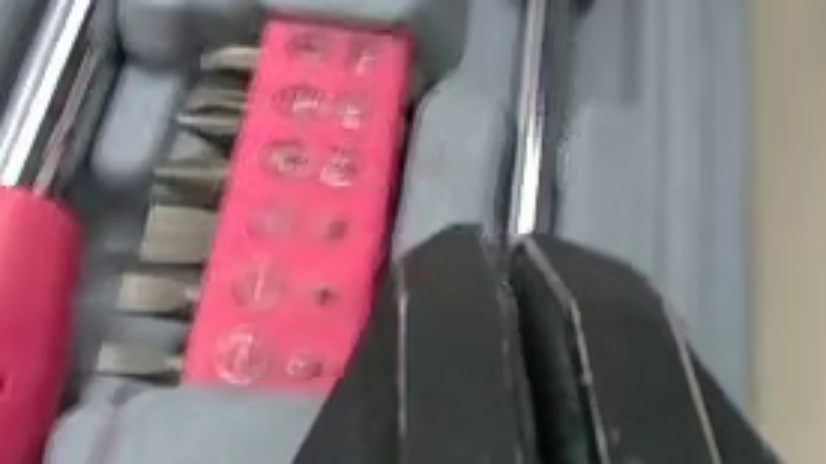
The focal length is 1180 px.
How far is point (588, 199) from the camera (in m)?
0.120
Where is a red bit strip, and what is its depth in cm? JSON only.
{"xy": [297, 226], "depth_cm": 11.8}
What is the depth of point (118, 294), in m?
0.122
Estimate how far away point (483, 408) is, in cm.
6.9
